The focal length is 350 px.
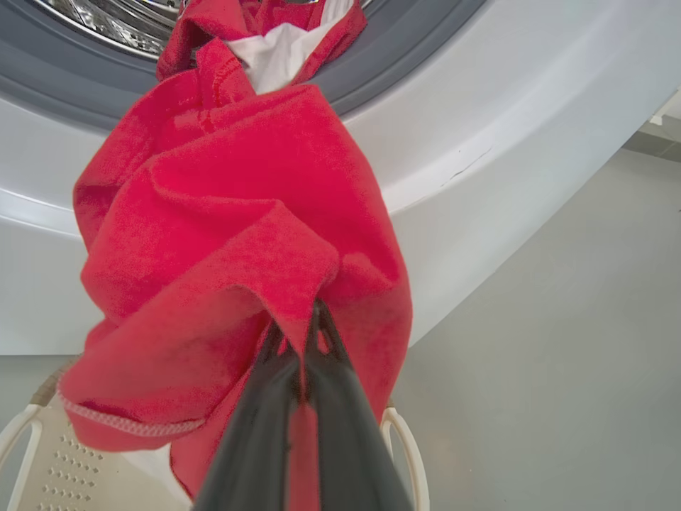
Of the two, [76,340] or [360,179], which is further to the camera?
[76,340]

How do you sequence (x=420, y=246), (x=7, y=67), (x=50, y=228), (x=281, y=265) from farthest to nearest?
1. (x=420, y=246)
2. (x=50, y=228)
3. (x=7, y=67)
4. (x=281, y=265)

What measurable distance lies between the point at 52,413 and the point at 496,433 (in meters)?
0.527

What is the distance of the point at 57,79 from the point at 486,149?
0.260 m

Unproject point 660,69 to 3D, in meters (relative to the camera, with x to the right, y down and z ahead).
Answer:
(0.190, -0.111, 0.211)

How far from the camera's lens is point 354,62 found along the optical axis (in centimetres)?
19.3

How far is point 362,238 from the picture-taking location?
115 millimetres

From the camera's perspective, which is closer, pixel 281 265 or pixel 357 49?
pixel 281 265

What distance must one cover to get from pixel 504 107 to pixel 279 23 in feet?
0.490

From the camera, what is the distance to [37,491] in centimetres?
22.7

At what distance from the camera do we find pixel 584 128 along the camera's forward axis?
238 mm

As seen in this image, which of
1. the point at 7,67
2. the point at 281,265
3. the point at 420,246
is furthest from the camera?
the point at 420,246

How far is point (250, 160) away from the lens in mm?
117

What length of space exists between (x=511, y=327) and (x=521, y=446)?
20.6 cm

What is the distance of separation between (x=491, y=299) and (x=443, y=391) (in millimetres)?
231

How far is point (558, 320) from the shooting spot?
2.185 feet

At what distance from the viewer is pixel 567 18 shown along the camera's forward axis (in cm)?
19.6

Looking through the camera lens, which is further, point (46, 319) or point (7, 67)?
point (46, 319)

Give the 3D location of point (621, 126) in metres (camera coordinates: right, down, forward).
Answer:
(0.190, -0.087, 0.242)

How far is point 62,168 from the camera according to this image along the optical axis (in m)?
0.208

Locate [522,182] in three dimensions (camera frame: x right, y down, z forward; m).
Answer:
(0.136, -0.054, 0.267)

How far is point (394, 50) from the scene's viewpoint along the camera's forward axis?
0.192 metres

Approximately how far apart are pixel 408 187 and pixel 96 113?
20.6 centimetres
